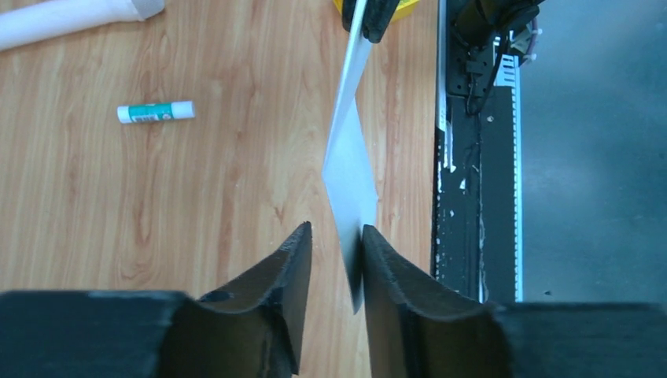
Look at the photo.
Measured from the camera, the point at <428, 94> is 18.8 in away.
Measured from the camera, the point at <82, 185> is 15.3 in away.
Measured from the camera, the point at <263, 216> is 16.6 in away.
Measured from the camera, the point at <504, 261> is 18.6 in away.
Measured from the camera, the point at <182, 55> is 16.6 in away.
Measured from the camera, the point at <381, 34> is 4.0 in away.
